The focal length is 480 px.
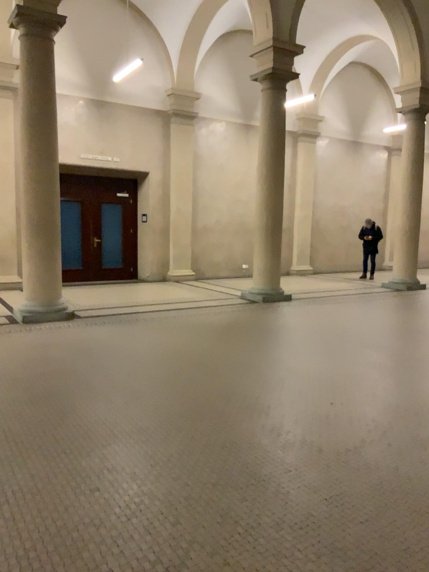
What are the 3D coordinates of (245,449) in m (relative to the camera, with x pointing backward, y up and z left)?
(-2.97, -1.06, -0.20)

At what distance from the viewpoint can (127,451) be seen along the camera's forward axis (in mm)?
2910

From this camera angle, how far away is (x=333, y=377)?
14.2 ft

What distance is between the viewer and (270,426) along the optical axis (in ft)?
10.8

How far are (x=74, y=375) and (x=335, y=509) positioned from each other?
2.70 meters

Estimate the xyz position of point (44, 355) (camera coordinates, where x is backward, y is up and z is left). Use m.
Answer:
(-4.92, -0.78, 1.75)

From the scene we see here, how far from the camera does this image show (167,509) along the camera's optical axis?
2330 millimetres

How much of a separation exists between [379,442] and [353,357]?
1.83m

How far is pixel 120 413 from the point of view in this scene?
348cm

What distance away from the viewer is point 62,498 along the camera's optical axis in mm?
2402

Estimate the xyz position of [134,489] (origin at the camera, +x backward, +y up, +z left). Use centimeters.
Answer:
(-250, -110, 42)

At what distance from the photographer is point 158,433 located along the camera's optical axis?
317cm

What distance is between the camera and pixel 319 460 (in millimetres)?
2854

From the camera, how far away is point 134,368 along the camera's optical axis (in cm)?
452

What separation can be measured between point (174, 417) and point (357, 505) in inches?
56.7

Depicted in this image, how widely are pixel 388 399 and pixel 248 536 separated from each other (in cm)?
211
